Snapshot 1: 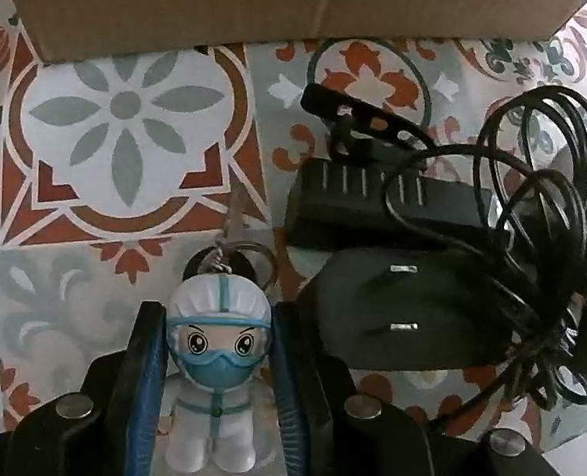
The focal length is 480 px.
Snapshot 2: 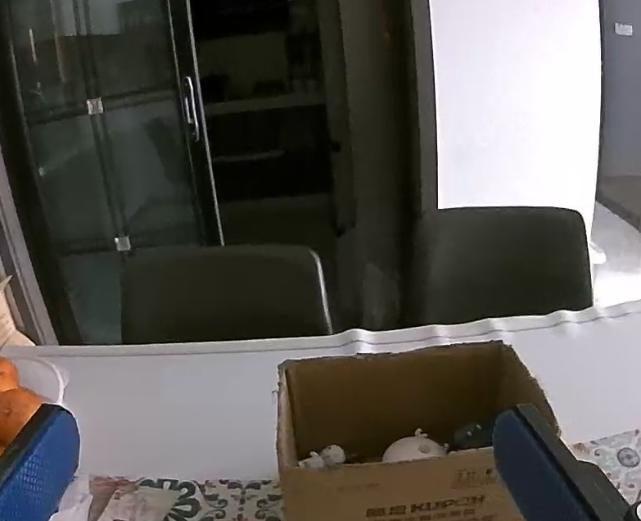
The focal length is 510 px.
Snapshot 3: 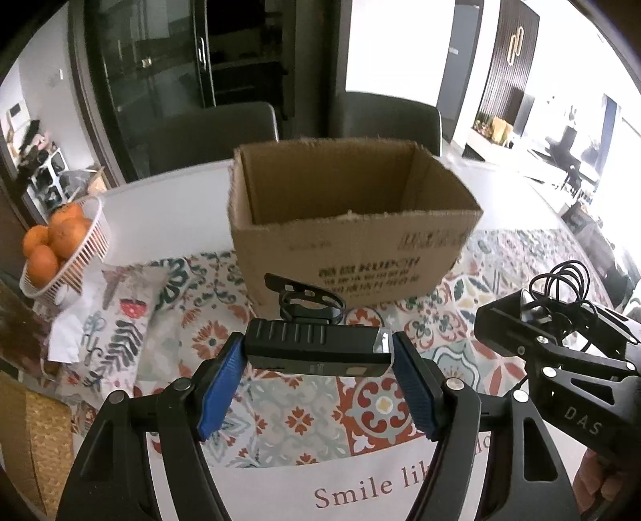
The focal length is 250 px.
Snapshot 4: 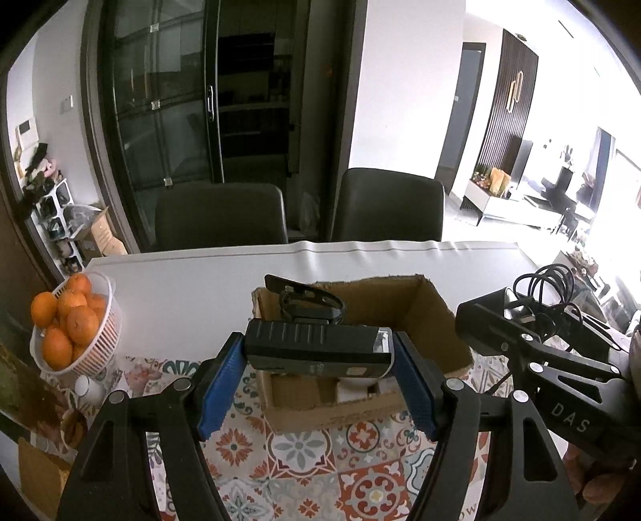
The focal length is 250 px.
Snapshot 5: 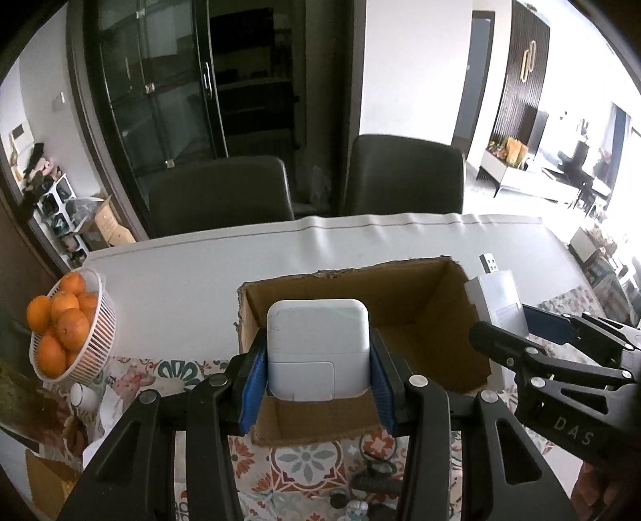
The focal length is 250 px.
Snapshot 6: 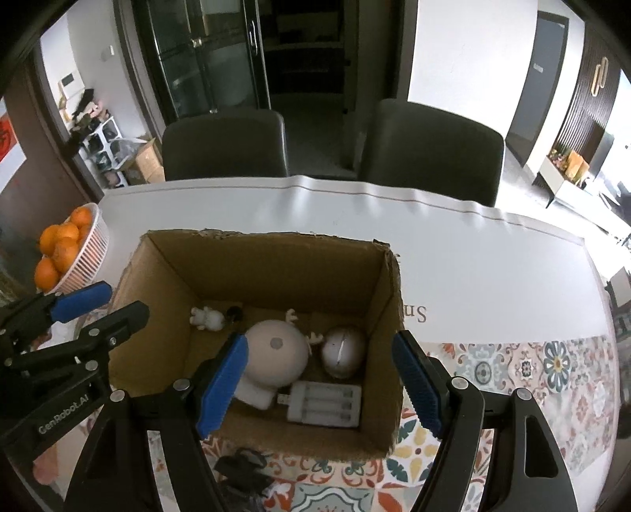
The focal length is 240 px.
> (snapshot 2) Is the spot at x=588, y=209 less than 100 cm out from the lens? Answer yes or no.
No.
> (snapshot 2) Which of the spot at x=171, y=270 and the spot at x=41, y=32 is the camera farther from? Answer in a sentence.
That's the spot at x=41, y=32.
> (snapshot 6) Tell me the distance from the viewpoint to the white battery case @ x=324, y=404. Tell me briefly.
Approximately 22.6 cm.
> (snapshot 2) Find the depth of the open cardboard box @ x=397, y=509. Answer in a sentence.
It's roughly 37.9 cm from the lens.
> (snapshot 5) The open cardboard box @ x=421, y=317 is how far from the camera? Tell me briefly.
33.1 cm or so.
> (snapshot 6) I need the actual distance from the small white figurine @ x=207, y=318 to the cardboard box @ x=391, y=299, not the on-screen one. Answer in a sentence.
The distance is about 22.1 cm.
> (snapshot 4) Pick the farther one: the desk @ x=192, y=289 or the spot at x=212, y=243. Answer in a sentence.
The spot at x=212, y=243 lies farther out.
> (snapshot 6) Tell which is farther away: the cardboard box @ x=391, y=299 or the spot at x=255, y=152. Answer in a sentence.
The spot at x=255, y=152 sits farther back.
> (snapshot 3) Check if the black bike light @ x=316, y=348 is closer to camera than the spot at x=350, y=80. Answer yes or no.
Yes.
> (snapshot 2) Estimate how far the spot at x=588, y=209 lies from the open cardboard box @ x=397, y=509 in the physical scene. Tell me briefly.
Roughly 157.5 cm in a straight line.
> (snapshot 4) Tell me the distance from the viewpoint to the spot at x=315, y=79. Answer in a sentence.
Its depth is about 107.9 cm.
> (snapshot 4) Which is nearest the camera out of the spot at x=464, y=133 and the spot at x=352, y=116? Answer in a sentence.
Pretty sure it's the spot at x=352, y=116.
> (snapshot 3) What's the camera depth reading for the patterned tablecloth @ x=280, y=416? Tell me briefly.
Roughly 22.4 cm from the viewpoint.
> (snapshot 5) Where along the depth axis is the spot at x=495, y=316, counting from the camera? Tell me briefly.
Looks like 11.9 cm.
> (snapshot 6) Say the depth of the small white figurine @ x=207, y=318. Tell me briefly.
Maybe 27.6 cm.
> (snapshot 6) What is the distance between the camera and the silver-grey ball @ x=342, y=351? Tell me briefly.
24.5 cm.
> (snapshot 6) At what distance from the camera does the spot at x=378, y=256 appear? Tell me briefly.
18.3 cm, roughly.
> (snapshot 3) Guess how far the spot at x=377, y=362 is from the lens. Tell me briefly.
Maybe 10.5 cm.
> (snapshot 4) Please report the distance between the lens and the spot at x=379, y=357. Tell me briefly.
About 10.5 cm.
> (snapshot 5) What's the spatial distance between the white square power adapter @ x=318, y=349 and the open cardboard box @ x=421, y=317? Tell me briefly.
Straight line: 28.2 cm.
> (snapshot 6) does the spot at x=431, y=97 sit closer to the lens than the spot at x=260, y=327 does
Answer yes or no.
No.
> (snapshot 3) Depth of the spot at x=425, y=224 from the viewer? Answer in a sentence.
The depth is 18.9 cm.
